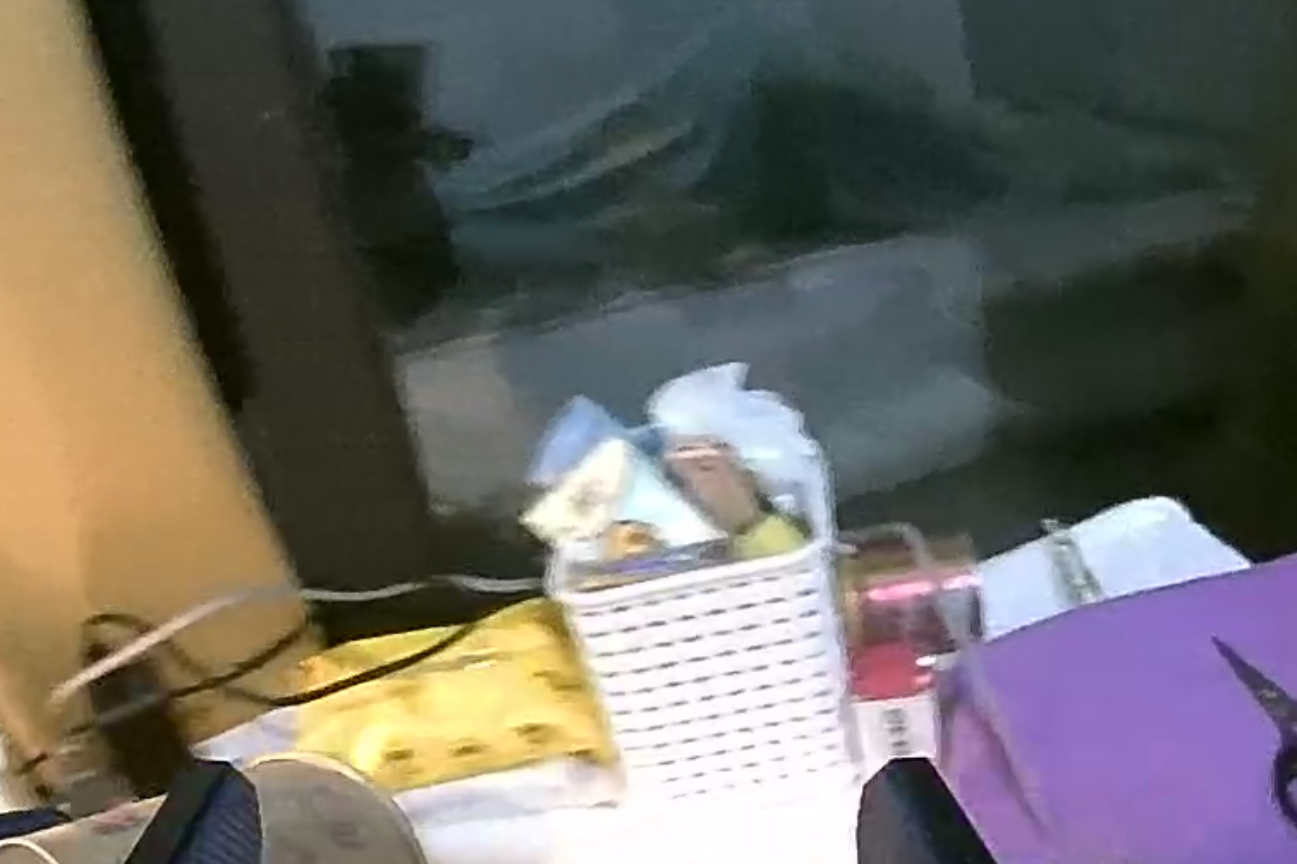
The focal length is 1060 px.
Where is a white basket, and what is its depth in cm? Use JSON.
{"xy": [720, 674], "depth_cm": 38.7}
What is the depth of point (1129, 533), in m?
0.491
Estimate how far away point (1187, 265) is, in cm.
65.0
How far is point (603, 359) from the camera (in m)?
0.547
